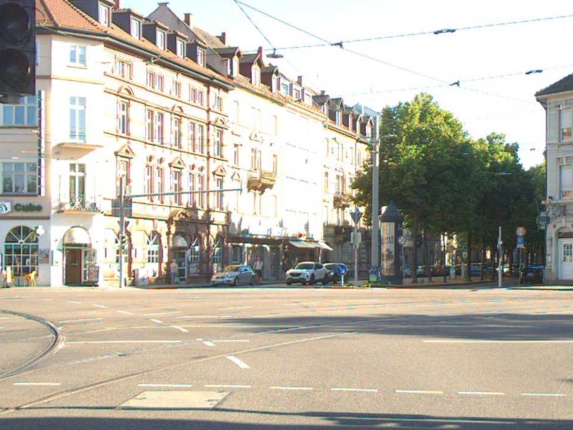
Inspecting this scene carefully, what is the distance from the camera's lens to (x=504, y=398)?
10115 millimetres

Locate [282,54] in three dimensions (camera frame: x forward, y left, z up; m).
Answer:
(34.89, 0.14, 5.40)

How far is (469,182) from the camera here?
226 ft

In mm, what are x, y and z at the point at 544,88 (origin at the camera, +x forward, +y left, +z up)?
(59150, -15872, 7447)

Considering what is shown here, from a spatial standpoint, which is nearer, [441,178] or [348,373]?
[348,373]

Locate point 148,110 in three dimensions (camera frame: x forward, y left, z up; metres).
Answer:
(66.51, 9.12, 6.58)

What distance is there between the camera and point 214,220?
7473 cm

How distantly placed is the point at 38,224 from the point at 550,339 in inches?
1818

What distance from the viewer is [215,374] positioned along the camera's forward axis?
464 inches

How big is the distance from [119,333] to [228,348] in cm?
388

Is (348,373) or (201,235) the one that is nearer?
(348,373)

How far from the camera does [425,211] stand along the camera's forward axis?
2890 inches

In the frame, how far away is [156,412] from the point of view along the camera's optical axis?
8.87 metres

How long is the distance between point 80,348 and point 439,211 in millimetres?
60170

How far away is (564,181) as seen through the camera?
190 feet

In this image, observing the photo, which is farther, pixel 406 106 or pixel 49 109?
pixel 406 106

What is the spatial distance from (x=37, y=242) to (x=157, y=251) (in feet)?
26.0

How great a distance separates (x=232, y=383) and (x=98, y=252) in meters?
50.0

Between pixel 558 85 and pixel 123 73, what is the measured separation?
2721 centimetres

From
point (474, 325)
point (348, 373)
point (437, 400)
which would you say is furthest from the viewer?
point (474, 325)

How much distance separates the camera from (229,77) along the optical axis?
7784 cm

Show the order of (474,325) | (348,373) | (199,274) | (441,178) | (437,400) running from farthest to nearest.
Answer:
(199,274) > (441,178) > (474,325) > (348,373) > (437,400)

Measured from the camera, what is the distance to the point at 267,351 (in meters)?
14.7
